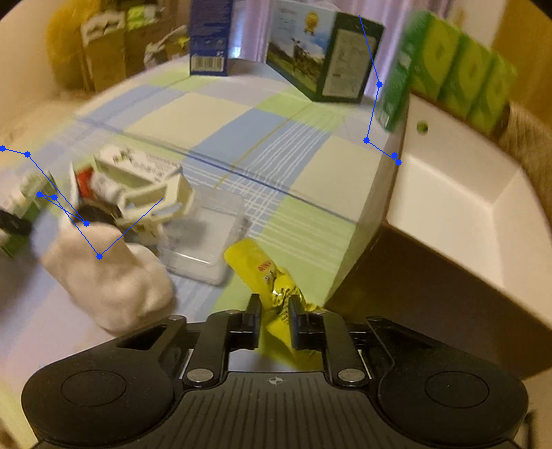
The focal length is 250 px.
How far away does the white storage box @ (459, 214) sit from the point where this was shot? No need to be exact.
33 centimetres
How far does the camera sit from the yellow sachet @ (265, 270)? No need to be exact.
15 centimetres
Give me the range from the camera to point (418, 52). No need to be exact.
30 centimetres
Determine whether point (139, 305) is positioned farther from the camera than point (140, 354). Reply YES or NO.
YES
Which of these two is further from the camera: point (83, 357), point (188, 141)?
point (188, 141)
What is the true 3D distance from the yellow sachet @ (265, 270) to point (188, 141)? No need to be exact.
27 centimetres
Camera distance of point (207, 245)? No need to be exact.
24 centimetres
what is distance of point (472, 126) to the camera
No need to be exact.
30 centimetres
